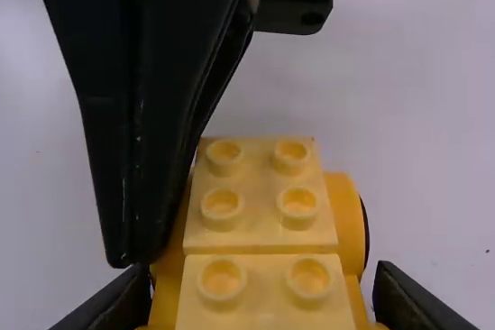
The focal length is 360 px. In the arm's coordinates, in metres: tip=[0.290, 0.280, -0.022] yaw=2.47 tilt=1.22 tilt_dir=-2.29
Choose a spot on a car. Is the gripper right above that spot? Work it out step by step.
Car: pixel (265, 232)
Where the gripper would land: (263, 283)
Error right in the picture ≈ -0.002 m
Error up in the picture ≈ 0.000 m
Picture right, in the arm's axes = (cos(yaw), sin(yaw)) = (cos(2.47), sin(2.47)) = (-0.783, 0.622)
Picture up, in the arm's axes = (-sin(yaw), cos(yaw)) = (-0.622, -0.783)
Move = error right × picture right + error up × picture up = -0.002 × (-0.783, 0.622) + 0.000 × (-0.622, -0.783) = (0.002, -0.001) m
Goal = tip + move = (0.290, 0.280) + (0.002, -0.001) = (0.292, 0.279) m
Distance to move = √(0.002² + (-0.001)²) = 0.002 m
Lined up (within 0.02 m)? 0.002 < 0.02, so yes
